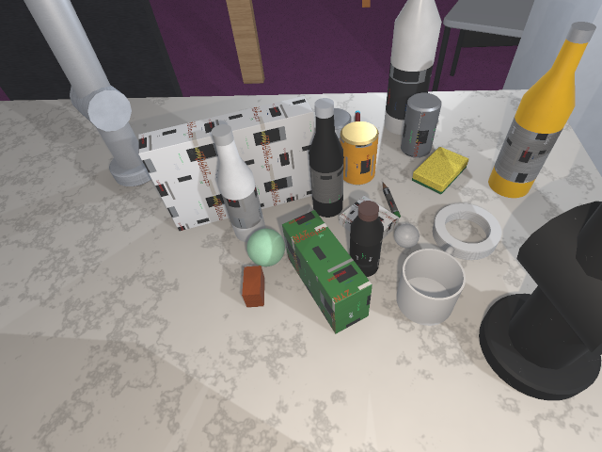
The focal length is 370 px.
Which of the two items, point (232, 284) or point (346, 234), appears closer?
point (232, 284)

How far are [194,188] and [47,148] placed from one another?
0.56 metres

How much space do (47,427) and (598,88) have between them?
162.6cm

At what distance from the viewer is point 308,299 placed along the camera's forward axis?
2.014ft

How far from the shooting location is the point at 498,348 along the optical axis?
0.50m

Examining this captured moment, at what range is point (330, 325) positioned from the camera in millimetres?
576

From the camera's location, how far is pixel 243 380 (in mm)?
538

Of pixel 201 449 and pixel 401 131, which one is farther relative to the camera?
pixel 401 131

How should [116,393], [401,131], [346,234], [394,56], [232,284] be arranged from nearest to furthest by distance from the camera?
[116,393], [232,284], [346,234], [394,56], [401,131]

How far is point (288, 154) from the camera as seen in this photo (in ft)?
2.20

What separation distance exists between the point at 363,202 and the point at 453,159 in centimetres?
33.2

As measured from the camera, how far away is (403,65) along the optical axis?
2.468 feet

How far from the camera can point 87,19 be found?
1429mm

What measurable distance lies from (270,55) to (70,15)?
2.22m

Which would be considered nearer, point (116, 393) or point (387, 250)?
point (116, 393)

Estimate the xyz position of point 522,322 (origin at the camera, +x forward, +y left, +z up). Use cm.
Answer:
(47.6, -28.4, -12.4)

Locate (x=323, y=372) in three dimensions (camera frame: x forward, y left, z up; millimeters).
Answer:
(536, -32, -211)

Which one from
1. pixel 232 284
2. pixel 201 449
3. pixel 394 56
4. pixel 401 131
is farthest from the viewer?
pixel 401 131

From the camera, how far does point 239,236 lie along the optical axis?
69.8cm

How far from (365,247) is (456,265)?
13.5 centimetres

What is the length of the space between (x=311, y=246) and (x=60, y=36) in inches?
20.96

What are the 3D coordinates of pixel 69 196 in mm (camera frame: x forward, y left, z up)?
(829, 518, 66)

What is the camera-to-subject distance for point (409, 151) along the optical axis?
2.644 ft
